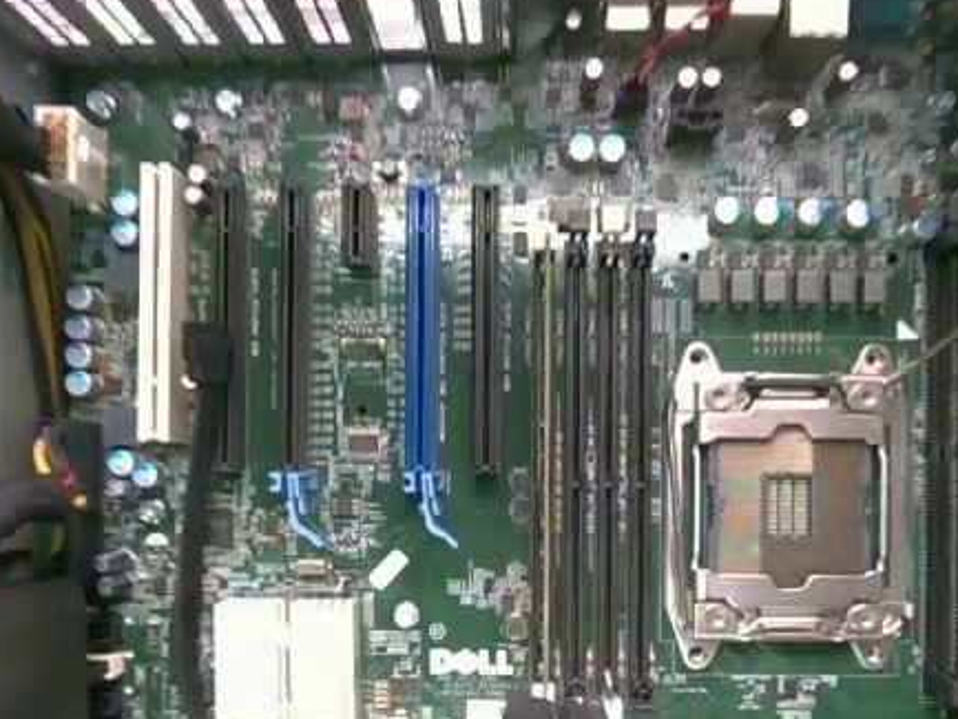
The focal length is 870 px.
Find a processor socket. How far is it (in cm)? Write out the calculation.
Position in the image: (788, 503)
Edges: (788, 374), (788, 640)
Apparent span = 640 - 374 = 266 px
Physical span ≈ 8.3 cm
Depth = focal length * physical span / apparent span = 870 * 8.3 / 266 = 27.1 cm
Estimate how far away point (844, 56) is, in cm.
27.9
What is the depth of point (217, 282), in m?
0.273
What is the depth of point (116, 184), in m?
0.282
